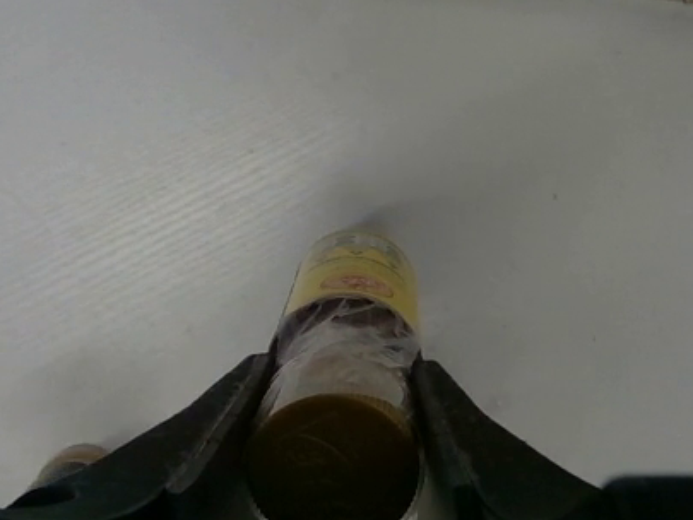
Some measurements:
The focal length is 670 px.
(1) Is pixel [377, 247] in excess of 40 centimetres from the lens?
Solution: no
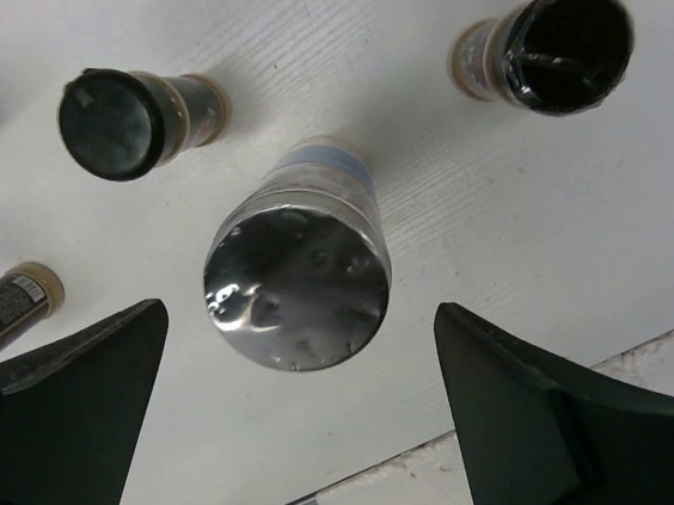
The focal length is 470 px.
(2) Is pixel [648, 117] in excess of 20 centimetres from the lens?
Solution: yes
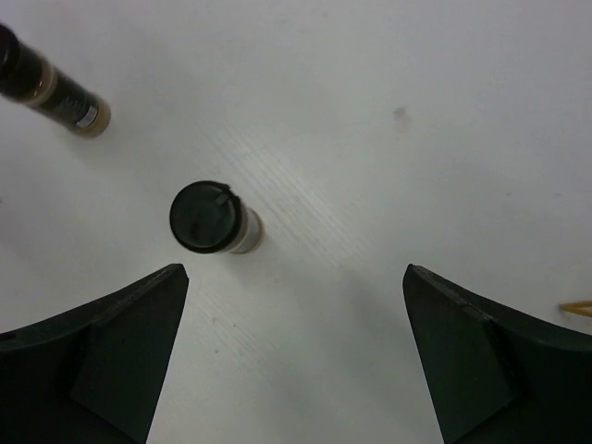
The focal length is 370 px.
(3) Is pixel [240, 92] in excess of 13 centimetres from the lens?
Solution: yes
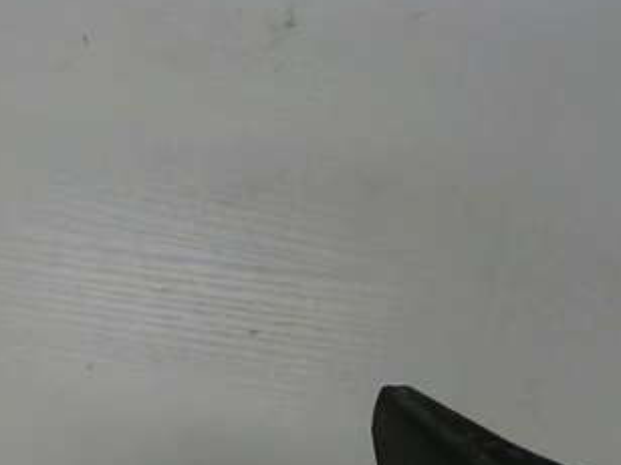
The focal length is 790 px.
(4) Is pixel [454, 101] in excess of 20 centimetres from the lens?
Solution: yes
